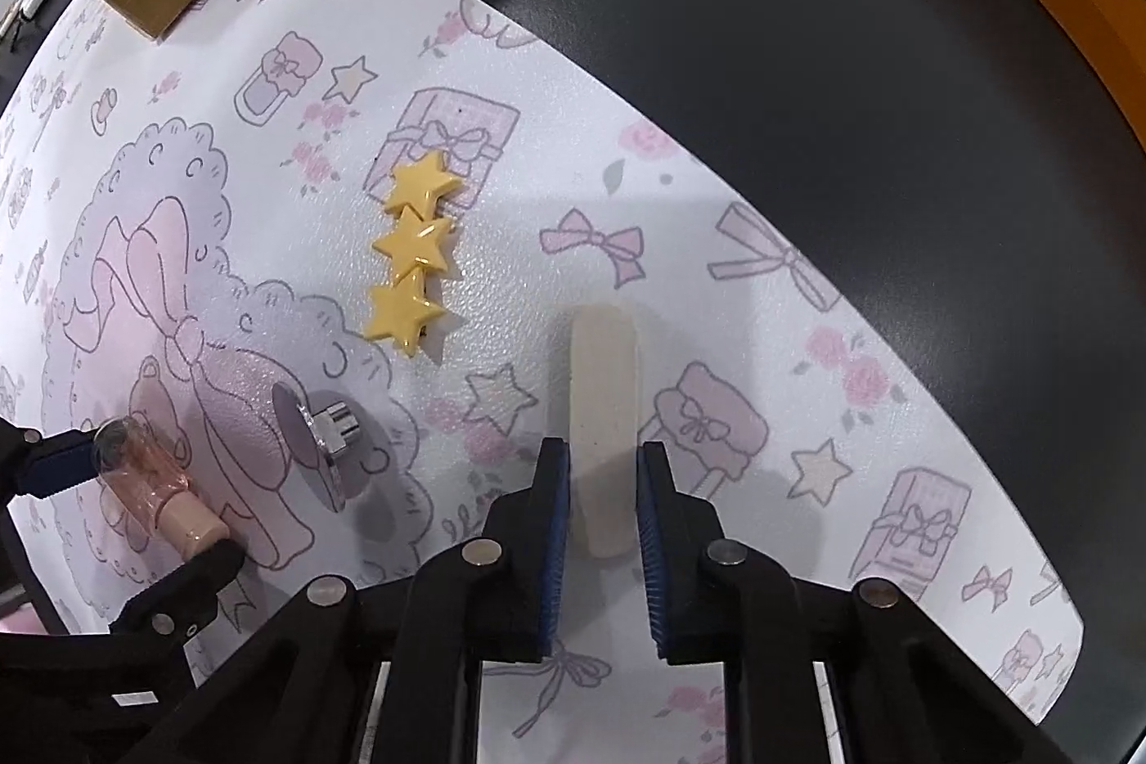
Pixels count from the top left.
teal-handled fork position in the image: No teal-handled fork in this image
dark worktop (x, y): (799,56)
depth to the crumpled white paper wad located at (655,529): Not in the image
